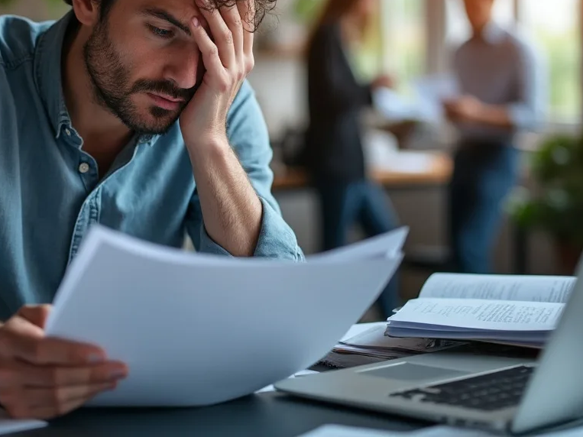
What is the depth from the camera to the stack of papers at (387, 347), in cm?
106.4
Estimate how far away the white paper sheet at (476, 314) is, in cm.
106.0
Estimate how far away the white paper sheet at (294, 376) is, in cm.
96.3
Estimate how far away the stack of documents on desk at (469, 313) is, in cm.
108.7
